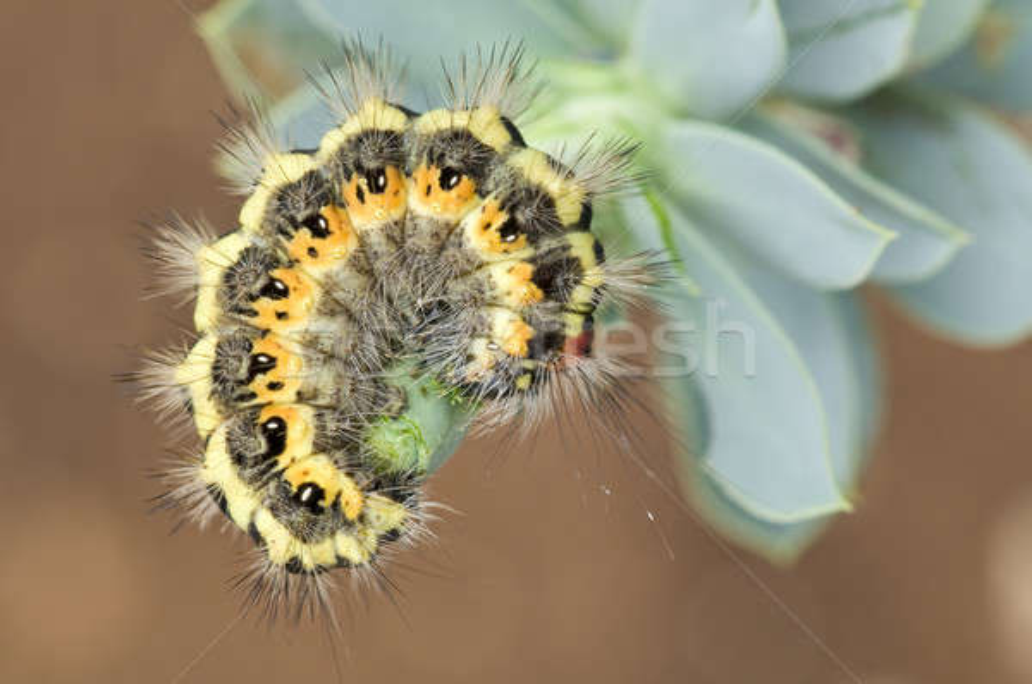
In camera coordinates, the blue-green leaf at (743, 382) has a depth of 7 cm.
